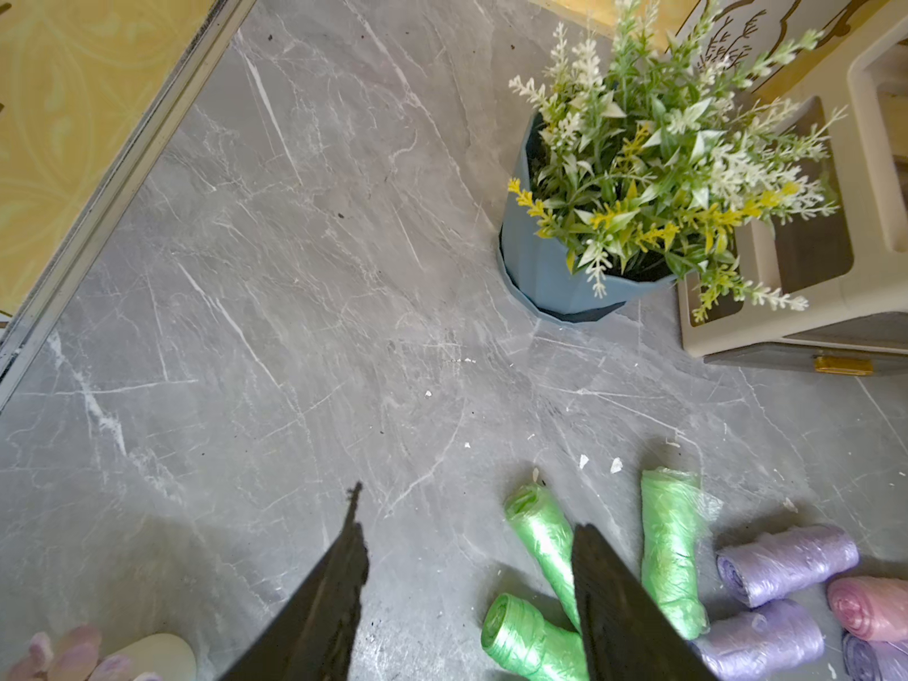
[INFO] planar gripper move to the stored lilac roll at [788, 561] (inches; positive means right and down): +10, +8
[INFO] lateral correction for the potted plant at [648, 166]: right
[INFO] end effector lateral offset to the pink roll at [883, 608] (inches; count right as positive): +13
